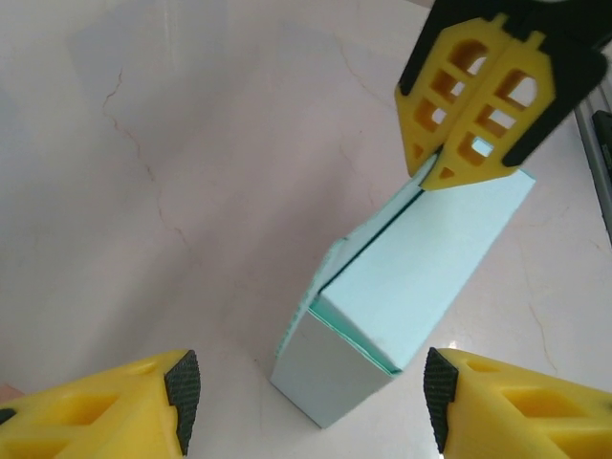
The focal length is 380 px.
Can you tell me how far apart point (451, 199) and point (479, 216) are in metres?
0.015

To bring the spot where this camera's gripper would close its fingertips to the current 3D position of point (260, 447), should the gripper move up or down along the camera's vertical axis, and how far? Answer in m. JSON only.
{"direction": "down", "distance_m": 0.078}

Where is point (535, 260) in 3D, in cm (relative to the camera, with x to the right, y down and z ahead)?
(19.2, 2.7, 31.4)

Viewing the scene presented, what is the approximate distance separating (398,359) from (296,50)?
406 millimetres

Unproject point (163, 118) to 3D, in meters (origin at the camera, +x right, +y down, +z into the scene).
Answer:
(-0.125, -0.096, 0.326)

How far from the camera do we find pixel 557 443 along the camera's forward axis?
5.7 centimetres

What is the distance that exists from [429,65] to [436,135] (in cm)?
2.4

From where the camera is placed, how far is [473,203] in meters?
0.173

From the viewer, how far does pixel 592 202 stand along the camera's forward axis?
0.378 m

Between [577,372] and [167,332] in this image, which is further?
[577,372]

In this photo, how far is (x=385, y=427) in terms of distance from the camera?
0.694 feet

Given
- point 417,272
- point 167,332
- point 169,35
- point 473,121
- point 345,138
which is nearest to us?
point 473,121

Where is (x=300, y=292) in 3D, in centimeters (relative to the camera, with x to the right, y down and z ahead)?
(-0.4, 4.2, 25.2)

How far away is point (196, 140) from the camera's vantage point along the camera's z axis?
0.318 meters

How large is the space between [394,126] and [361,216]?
13.4 cm

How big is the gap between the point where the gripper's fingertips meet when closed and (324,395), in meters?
0.088

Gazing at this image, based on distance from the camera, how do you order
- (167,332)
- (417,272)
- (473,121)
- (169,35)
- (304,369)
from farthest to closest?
(169,35)
(167,332)
(304,369)
(417,272)
(473,121)

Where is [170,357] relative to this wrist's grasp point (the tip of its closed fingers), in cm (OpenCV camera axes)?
(-3.3, -0.5, -0.8)

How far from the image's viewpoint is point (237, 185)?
297 mm

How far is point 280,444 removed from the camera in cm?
19.6

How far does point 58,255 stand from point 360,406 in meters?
0.205

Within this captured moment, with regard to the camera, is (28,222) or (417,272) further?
(28,222)

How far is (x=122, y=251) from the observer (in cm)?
24.4

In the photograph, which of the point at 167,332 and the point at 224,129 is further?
the point at 224,129

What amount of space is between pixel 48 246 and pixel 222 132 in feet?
0.530

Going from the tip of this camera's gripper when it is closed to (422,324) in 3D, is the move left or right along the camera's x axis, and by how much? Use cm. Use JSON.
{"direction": "right", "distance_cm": 4.0}

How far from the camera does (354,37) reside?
1.604ft
